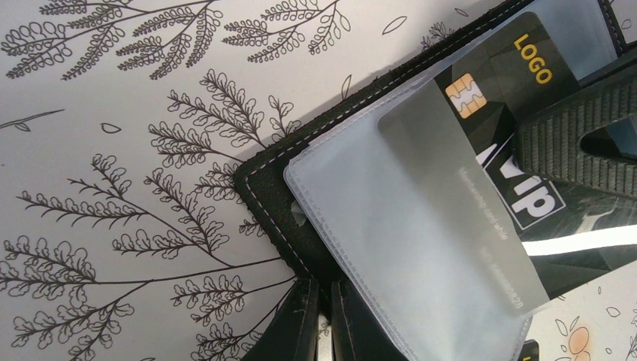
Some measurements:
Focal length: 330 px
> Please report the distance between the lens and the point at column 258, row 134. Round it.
About 4 in.
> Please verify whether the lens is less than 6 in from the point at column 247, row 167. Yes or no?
Yes.
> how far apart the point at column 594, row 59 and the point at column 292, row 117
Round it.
About 4 in.
